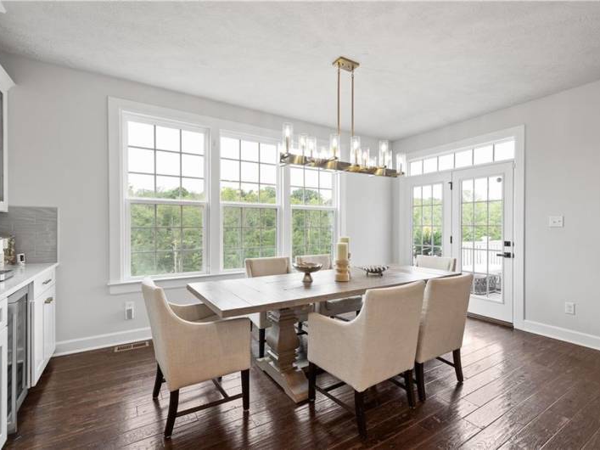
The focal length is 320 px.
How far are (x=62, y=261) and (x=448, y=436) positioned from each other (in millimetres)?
3491

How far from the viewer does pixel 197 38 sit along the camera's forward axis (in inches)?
101

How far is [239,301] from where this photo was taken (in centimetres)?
200

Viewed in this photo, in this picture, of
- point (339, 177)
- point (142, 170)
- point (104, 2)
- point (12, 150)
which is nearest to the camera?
point (104, 2)

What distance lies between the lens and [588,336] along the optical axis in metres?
3.19

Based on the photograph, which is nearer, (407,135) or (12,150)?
(12,150)

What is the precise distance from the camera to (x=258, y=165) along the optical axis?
4260 millimetres

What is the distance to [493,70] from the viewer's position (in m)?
2.97

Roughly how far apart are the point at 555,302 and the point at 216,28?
14.3ft

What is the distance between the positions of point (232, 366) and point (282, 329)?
1.85 ft

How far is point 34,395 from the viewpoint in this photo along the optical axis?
2368 mm

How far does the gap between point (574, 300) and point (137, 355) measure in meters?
4.53

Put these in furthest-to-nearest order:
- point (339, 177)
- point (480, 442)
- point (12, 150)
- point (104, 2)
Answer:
point (339, 177) > point (12, 150) > point (104, 2) > point (480, 442)

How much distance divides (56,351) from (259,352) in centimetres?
189

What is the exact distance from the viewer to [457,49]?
103 inches

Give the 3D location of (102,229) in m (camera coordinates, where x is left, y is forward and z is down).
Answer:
(1.99, 3.28, 0.05)

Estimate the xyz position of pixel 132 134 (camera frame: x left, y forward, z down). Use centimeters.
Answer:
(181, 352, -98)

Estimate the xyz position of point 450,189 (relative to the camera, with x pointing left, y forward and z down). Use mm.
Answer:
(-2202, 4548, -514)

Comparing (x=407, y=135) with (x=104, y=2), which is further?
(x=407, y=135)

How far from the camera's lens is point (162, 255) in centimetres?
364

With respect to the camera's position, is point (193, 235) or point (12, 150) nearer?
point (12, 150)

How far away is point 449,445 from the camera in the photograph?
69.6 inches

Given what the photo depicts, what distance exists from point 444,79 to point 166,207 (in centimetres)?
328
